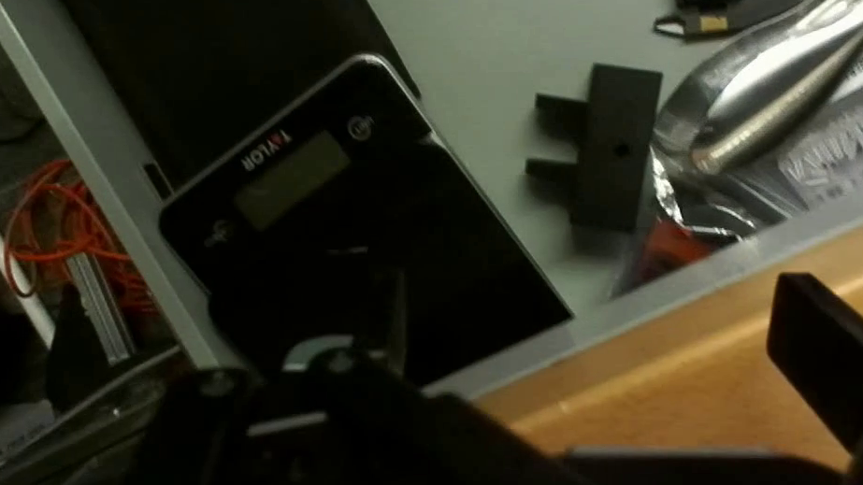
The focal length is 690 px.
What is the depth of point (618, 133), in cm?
32.7
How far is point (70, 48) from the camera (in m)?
0.365
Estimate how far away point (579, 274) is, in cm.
37.1
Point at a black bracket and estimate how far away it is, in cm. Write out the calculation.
Location: (605, 123)
Opposite edges: (578, 225), (602, 64)
Size in the image = sqrt((602 - 578)^2 + (225 - 64)^2) = 163 px
Physical size ≈ 7.9 cm
Distance = focal length * physical size / size in the image = 690 * 7.9 / 163 = 33.4 cm
